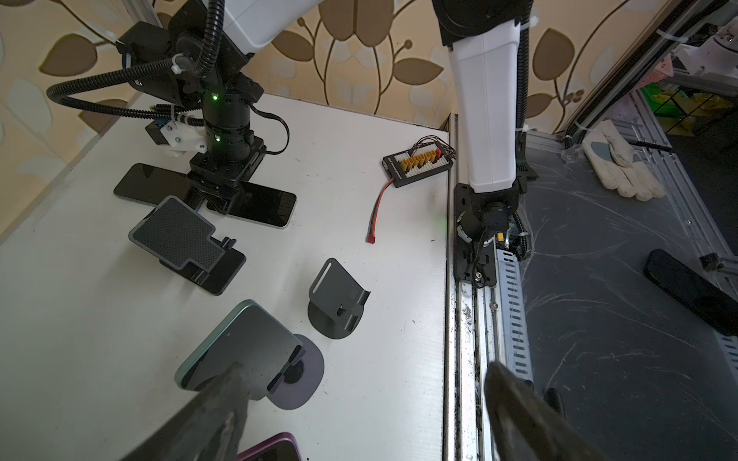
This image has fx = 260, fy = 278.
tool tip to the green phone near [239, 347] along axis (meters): 0.089
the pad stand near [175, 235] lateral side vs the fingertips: left
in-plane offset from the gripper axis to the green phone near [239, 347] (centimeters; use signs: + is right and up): -10.8, -9.3
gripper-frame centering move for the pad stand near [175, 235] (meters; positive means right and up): -0.245, -0.067
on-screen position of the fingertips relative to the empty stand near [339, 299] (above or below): below
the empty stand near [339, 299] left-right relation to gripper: left
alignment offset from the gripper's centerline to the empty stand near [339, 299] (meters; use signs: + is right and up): -0.037, -0.142
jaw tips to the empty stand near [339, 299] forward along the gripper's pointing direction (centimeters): 19.9
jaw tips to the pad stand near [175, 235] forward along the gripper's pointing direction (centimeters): 22.5
